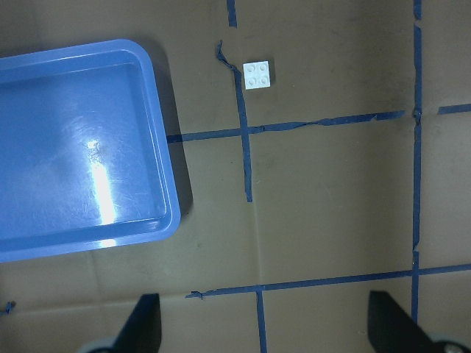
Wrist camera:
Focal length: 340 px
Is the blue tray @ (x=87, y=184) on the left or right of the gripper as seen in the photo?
From what I can see, left.
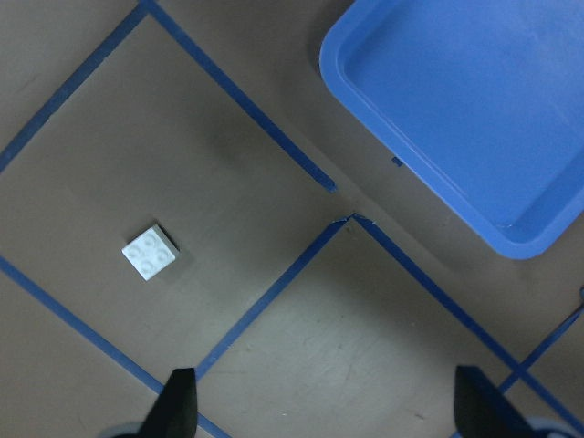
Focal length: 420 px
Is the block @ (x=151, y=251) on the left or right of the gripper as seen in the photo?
From what I can see, left.
